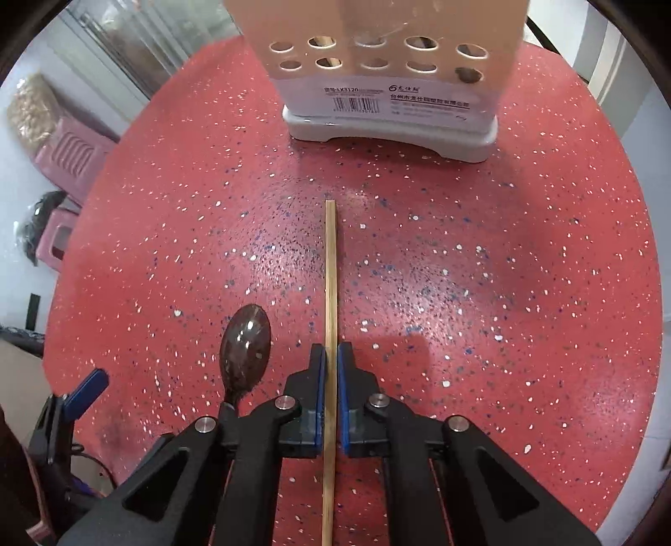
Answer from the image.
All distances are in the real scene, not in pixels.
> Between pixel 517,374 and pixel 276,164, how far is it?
19.7 centimetres
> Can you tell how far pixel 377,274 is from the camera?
12.9 centimetres
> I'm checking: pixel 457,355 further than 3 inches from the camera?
yes
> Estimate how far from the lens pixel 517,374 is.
10.0 centimetres
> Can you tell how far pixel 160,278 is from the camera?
16.4 centimetres
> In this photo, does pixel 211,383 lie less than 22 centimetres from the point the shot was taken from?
yes
